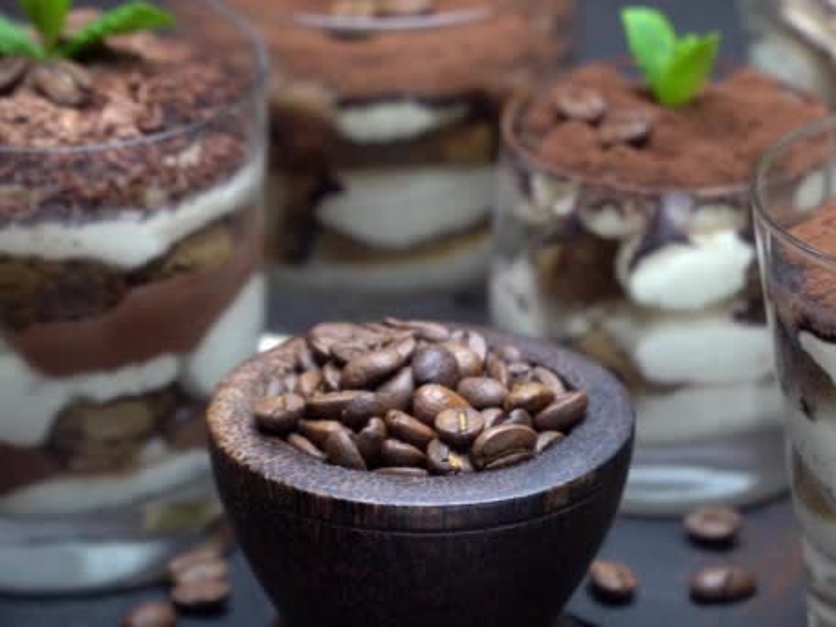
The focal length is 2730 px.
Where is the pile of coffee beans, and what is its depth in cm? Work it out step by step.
Location: (417, 400)
Opposite edges: (266, 393), (585, 411)
Span in pixels = √((585 - 266)² + (411 - 393)²) = 320 px
Real span ≈ 5.3 cm
Distance = focal length × real span / span in pixels = 2730 × 5.3 / 320 = 45.2 cm
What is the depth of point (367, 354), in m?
0.463
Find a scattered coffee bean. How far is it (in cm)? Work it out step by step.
Location: (721, 585)
Opposite edges: (690, 587), (754, 582)
Span in pixels = √((754 - 690)² + (587 - 582)²) = 64 px
Real span ≈ 1.2 cm
Distance = focal length × real span / span in pixels = 2730 × 1.2 / 64 = 51.2 cm
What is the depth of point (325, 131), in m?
0.569
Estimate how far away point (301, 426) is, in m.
0.454
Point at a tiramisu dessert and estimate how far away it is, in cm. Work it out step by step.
Location: (648, 241)
Opposite edges: (626, 13), (688, 505)
Span in pixels = √((688 - 626)² + (505 - 13)²) = 496 px
Real span ≈ 9.4 cm
Distance = focal length × real span / span in pixels = 2730 × 9.4 / 496 = 51.7 cm
